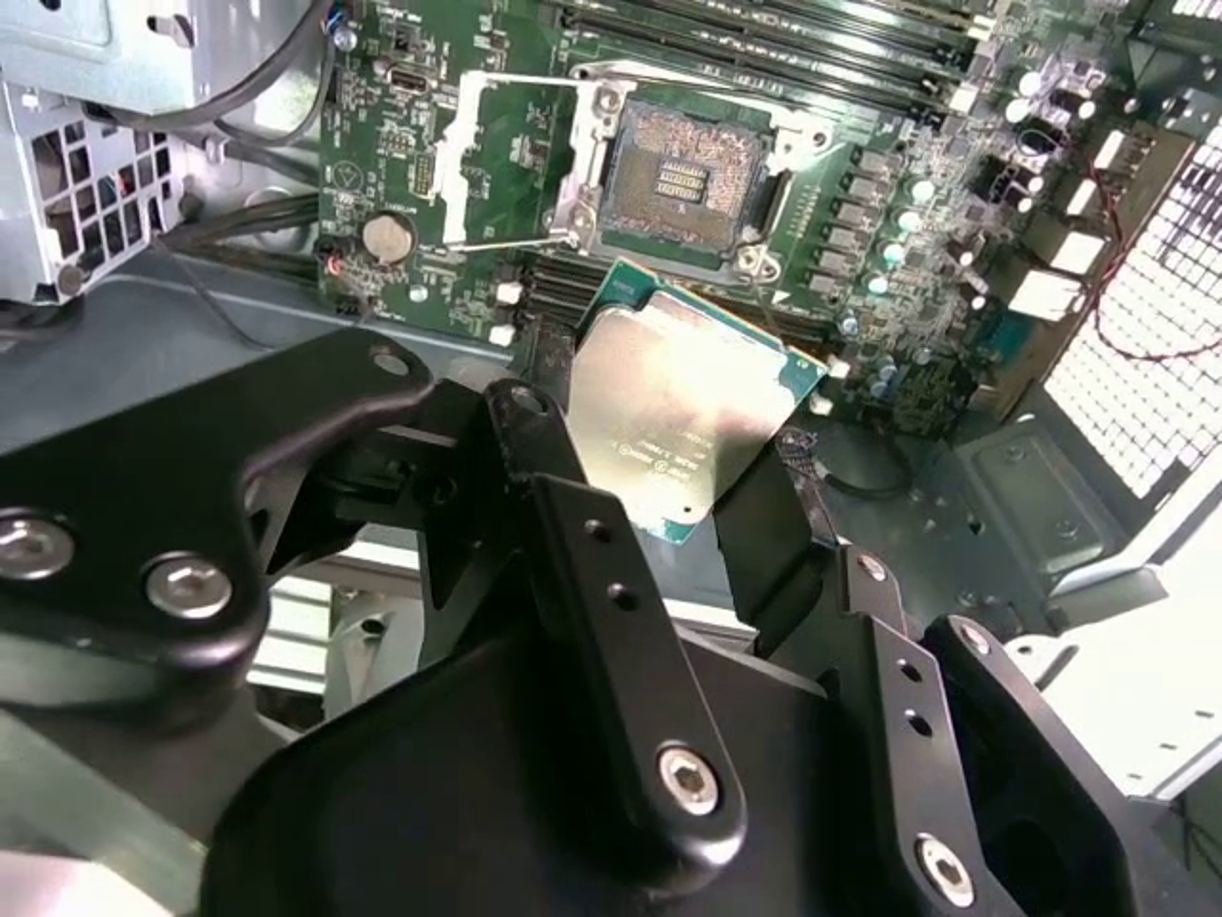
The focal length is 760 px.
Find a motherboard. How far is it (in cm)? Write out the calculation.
Position in the image: (846, 170)
Edge pixels: (321, 217), (1096, 217)
Size in the image = 1096 - 321 = 775 px
True size ~ 31.1 cm
Distance from the camera = focal length * true size / size in the image = 760 * 31.1 / 775 = 30.5 cm
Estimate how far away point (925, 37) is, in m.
0.27
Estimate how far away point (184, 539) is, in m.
0.07
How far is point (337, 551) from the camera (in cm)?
10.3
